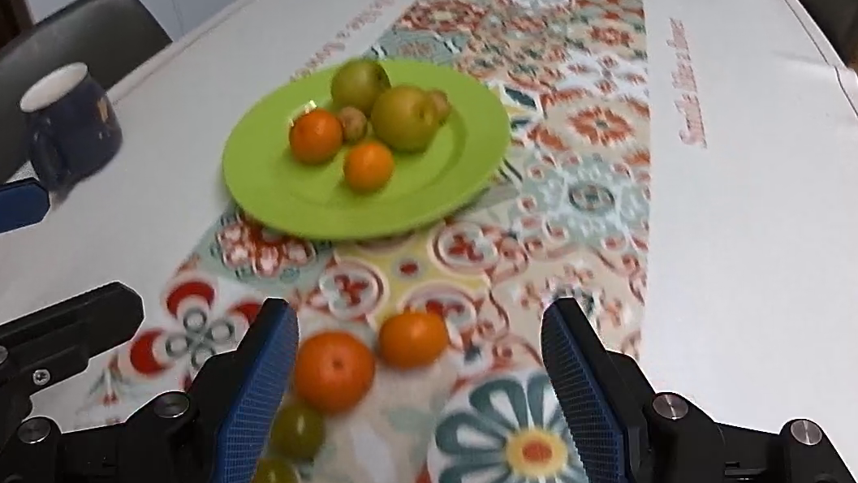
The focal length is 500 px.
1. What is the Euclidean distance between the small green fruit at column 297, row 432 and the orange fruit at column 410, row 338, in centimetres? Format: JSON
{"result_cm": 7.1}
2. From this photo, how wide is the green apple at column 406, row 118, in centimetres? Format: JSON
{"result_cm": 4.6}
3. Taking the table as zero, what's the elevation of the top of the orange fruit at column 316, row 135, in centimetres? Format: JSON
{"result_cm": 4.0}
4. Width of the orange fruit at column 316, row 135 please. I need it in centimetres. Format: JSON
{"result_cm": 4.0}
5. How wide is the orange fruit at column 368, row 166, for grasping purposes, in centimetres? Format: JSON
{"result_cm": 3.3}
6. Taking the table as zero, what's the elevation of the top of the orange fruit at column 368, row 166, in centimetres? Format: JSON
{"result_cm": 3.4}
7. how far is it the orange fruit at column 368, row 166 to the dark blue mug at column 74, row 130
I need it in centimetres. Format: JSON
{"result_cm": 27.6}
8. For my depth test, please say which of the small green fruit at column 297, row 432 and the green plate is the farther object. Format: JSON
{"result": "green plate"}
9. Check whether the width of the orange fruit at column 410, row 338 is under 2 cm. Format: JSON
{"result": false}
